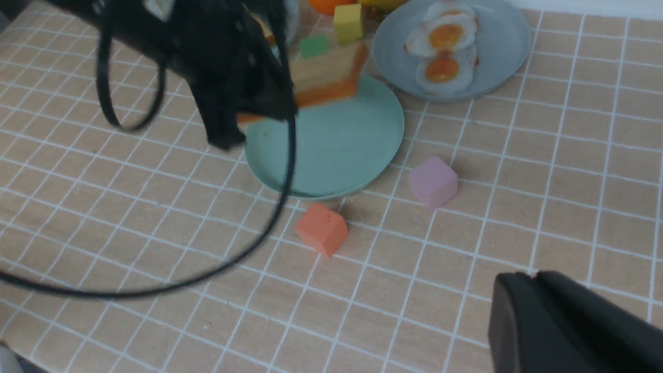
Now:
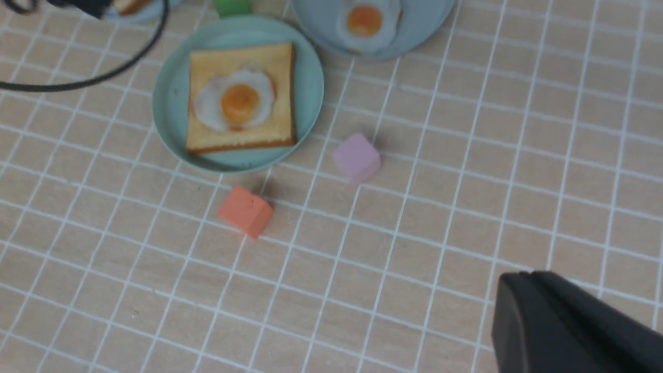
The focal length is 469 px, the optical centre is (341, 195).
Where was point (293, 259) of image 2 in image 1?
[367, 278]
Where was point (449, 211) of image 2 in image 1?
[533, 235]
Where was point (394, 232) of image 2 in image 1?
[474, 254]
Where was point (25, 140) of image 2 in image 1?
[125, 169]
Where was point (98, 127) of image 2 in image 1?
[192, 159]
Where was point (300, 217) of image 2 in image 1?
[374, 238]
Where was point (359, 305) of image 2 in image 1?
[438, 327]
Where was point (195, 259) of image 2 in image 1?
[269, 274]
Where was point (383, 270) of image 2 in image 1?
[463, 291]
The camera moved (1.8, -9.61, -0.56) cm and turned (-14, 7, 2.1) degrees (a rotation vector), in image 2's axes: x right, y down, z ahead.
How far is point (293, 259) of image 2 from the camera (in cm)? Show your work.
Match in image 1: (367, 278)
Lens distortion: small
Without the rotation = (367, 278) rotated by (14, -7, -2.1) degrees = (310, 162)
Disparity in y = 162 - 259 = -97 px
Pixels from centre = 162 - 195 = -33 px
Depth = (focal length * move down - pixels from centre * move ahead) / disparity = (469 * (-9.61) - (-33) * (-0.56)) / (-97) = (-4507.09 - 18.48) / (-97) = -4525.57 / (-97) = 46.7 cm
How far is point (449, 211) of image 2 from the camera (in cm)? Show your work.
Match in image 1: (533, 235)
Lens distortion: small
Without the rotation = (533, 235) rotated by (14, -7, -2.1) degrees = (470, 114)
Disparity in y = 114 - 211 = -97 px
Pixels from centre = 114 - 195 = -81 px
Depth = (focal length * move down - pixels from centre * move ahead) / disparity = (469 * (-9.61) - (-81) * (-0.56)) / (-97) = (-4507.09 - 45.36) / (-97) = -4552.45 / (-97) = 46.9 cm
